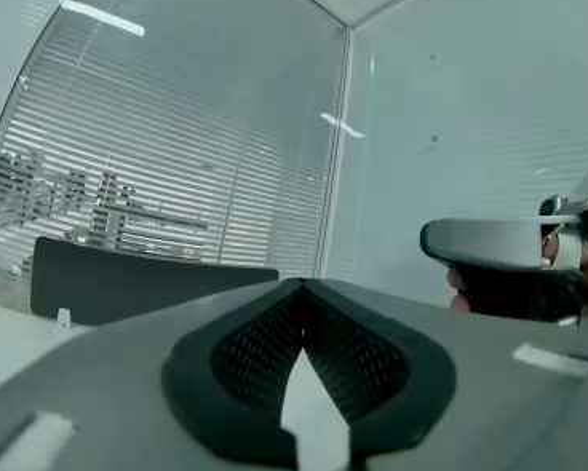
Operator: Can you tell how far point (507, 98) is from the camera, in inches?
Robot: The camera is 19.8 inches from point (507, 98).
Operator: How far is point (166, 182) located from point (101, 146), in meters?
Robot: Looks like 0.227 meters.
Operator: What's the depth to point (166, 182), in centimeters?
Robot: It's roughly 70.1 centimeters from the lens.
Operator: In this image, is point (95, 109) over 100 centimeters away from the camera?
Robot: no
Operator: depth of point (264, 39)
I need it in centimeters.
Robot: It's 77.6 centimeters away.
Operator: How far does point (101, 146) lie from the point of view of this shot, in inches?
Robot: Looks like 22.1 inches.
